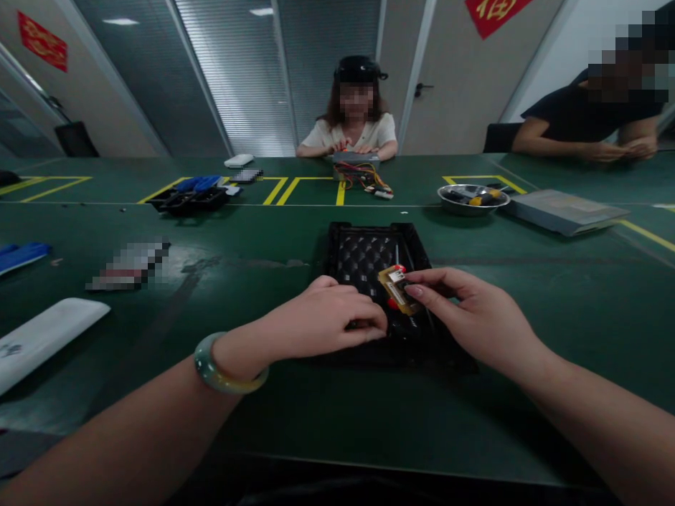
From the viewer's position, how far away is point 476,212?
59.7 cm

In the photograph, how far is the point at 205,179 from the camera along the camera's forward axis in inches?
26.35

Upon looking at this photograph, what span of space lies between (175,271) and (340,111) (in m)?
1.143

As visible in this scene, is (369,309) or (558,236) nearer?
(369,309)

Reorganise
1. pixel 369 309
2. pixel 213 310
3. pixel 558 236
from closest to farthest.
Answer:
pixel 369 309
pixel 213 310
pixel 558 236

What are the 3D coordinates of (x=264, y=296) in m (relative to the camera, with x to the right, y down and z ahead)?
(-0.119, 0.095, 0.353)

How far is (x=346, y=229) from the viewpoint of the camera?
49.8 cm

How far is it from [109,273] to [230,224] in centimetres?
27.0

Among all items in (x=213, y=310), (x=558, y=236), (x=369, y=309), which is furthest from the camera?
(x=558, y=236)

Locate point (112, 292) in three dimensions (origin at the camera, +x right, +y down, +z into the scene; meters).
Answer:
(-0.407, 0.095, 0.381)

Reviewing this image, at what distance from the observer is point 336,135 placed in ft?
3.819

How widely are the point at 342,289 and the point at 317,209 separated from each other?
1.392ft

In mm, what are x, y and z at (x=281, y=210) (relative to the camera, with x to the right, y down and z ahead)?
(-160, -159, 627)

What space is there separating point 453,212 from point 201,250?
2.036 ft

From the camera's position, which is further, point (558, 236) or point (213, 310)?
point (558, 236)

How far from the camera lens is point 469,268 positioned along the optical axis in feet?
1.348

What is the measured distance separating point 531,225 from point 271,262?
611mm

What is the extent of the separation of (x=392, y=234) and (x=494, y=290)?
0.309m

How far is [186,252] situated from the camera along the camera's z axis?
0.463 m

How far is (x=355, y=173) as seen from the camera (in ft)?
2.396

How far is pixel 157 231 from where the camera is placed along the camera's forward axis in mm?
509

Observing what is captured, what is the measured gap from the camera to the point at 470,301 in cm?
20.7
